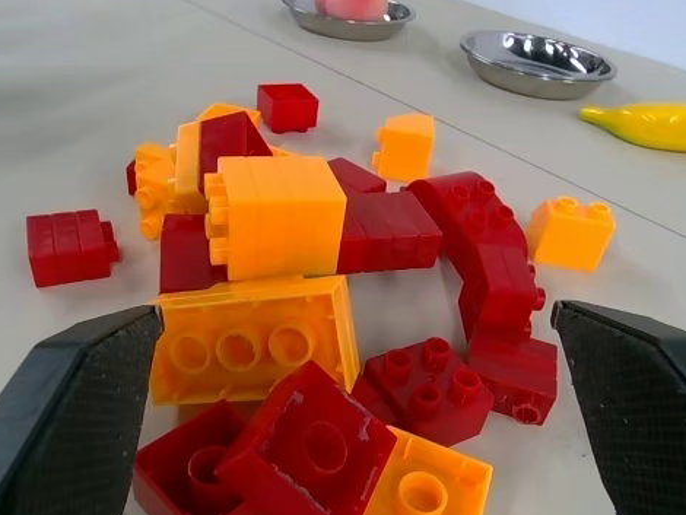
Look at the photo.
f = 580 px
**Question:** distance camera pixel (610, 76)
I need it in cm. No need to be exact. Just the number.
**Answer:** 49

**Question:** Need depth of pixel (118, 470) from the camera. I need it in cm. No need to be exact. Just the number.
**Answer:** 8

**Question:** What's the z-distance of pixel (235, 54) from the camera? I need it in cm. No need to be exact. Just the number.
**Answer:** 47

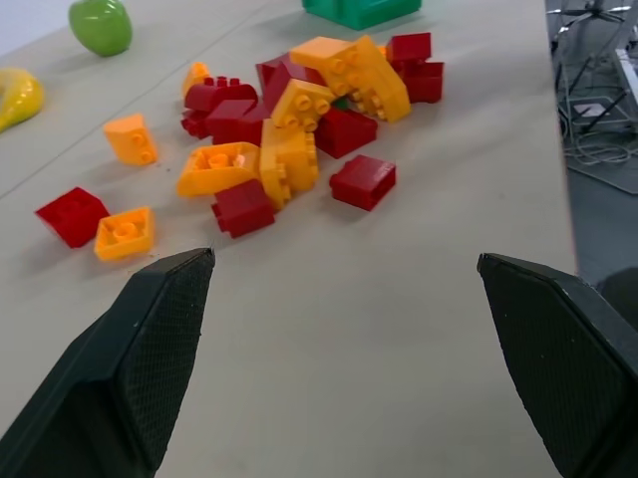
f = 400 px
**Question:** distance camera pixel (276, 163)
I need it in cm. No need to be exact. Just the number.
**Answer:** 24

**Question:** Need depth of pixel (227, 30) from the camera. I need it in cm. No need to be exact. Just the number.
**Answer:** 56

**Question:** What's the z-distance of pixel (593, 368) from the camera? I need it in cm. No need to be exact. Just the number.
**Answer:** 6

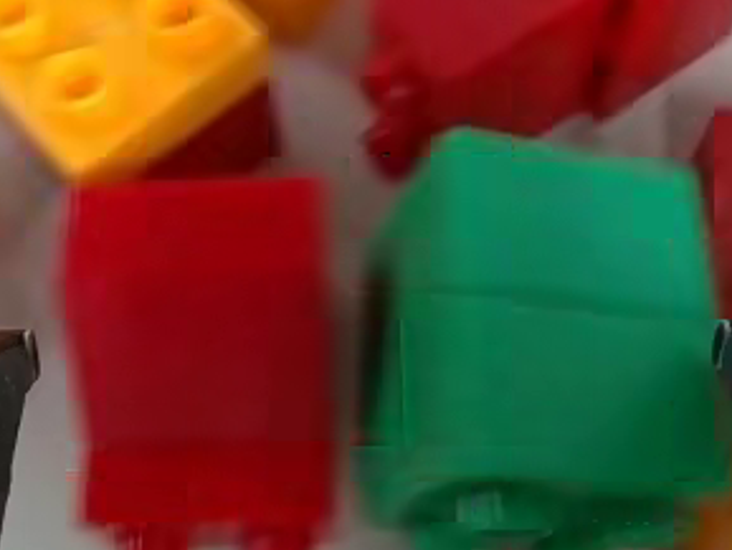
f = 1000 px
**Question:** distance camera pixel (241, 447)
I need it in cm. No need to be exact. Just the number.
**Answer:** 11

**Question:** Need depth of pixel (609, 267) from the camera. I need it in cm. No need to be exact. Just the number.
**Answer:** 11

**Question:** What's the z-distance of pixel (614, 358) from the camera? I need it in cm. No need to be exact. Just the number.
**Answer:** 10

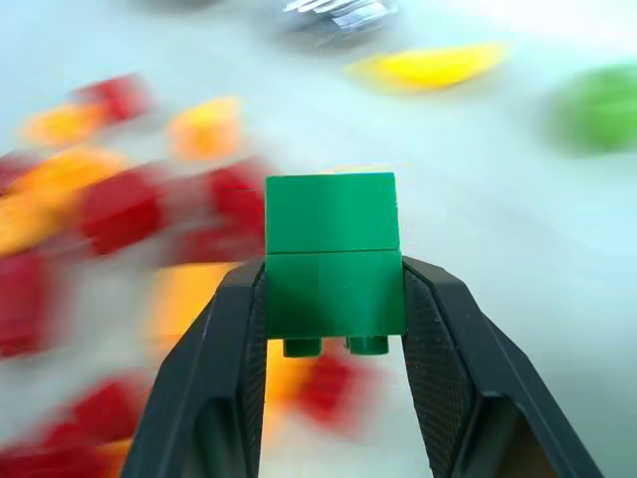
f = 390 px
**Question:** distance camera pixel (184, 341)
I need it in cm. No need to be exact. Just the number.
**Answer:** 7

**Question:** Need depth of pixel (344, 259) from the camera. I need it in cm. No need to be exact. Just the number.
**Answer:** 9

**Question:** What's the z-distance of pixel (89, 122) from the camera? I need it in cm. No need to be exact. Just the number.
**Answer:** 29

